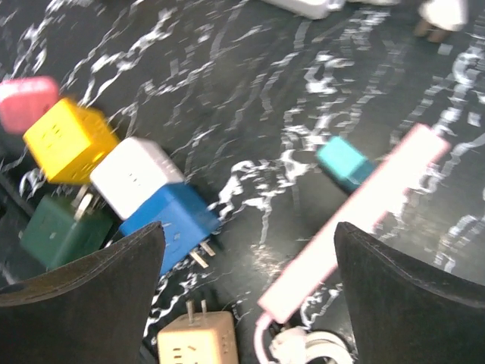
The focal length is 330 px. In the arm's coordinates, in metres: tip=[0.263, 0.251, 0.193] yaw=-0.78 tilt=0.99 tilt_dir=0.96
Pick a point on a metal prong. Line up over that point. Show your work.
Metal prong: pixel (201, 262)
Where the gripper would land: (294, 220)
Offset right in the picture ~ -0.095 m
Offset up in the picture ~ -0.042 m
Picture right, in the arm's axes = (cos(yaw), sin(yaw)) = (cos(-0.78), sin(-0.78)) = (0.711, -0.703)
Picture up, in the arm's axes = (-sin(yaw), cos(yaw)) = (0.703, 0.711)
Move = offset right * picture right + offset up * picture up = -0.095 * (0.711, -0.703) + (-0.042) * (0.703, 0.711) = (-0.097, 0.037) m
Goal = tip + move = (0.263, 0.251) + (-0.097, 0.037) = (0.166, 0.288) m
Distance to move = sqrt((-0.097)**2 + 0.037**2) = 0.104 m
Lined up to begin with (within 0.02 m)? 0.104 >= 0.02, so no
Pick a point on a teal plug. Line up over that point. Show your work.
Teal plug: pixel (345, 163)
Where the gripper would land: (294, 220)
Offset right in the picture ~ 0.048 m
Offset up in the picture ~ 0.047 m
Picture right, in the arm's axes = (cos(yaw), sin(yaw)) = (cos(-0.78), sin(-0.78)) = (0.711, -0.703)
Picture up, in the arm's axes = (-sin(yaw), cos(yaw)) = (0.703, 0.711)
Move = offset right * picture right + offset up * picture up = 0.048 * (0.711, -0.703) + 0.047 * (0.703, 0.711) = (0.067, 0.000) m
Goal = tip + move = (0.263, 0.251) + (0.067, 0.000) = (0.330, 0.251) m
Distance to move = sqrt(0.067**2 + 0.000**2) = 0.067 m
Lined up to begin with (within 0.02 m)? 0.067 >= 0.02, so no
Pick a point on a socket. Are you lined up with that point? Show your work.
Socket: pixel (195, 340)
Where the gripper would land: (294, 220)
Offset right in the picture ~ -0.080 m
Offset up in the picture ~ -0.101 m
Picture right, in the arm's axes = (cos(yaw), sin(yaw)) = (cos(-0.78), sin(-0.78)) = (0.711, -0.703)
Picture up, in the arm's axes = (-sin(yaw), cos(yaw)) = (0.703, 0.711)
Move = offset right * picture right + offset up * picture up = -0.080 * (0.711, -0.703) + (-0.101) * (0.703, 0.711) = (-0.128, -0.016) m
Goal = tip + move = (0.263, 0.251) + (-0.128, -0.016) = (0.135, 0.235) m
Distance to move = sqrt((-0.128)**2 + (-0.016)**2) = 0.129 m
Lined up (within 0.02 m)? 0.129 >= 0.02, so no
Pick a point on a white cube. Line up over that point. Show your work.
White cube: pixel (137, 170)
Where the gripper would land: (294, 220)
Offset right in the picture ~ -0.136 m
Offset up in the picture ~ 0.047 m
Picture right, in the arm's axes = (cos(yaw), sin(yaw)) = (cos(-0.78), sin(-0.78)) = (0.711, -0.703)
Picture up, in the arm's axes = (-sin(yaw), cos(yaw)) = (0.703, 0.711)
Move = offset right * picture right + offset up * picture up = -0.136 * (0.711, -0.703) + 0.047 * (0.703, 0.711) = (-0.064, 0.129) m
Goal = tip + move = (0.263, 0.251) + (-0.064, 0.129) = (0.199, 0.380) m
Distance to move = sqrt((-0.064)**2 + 0.129**2) = 0.144 m
Lined up to begin with (within 0.02 m)? 0.144 >= 0.02, so no
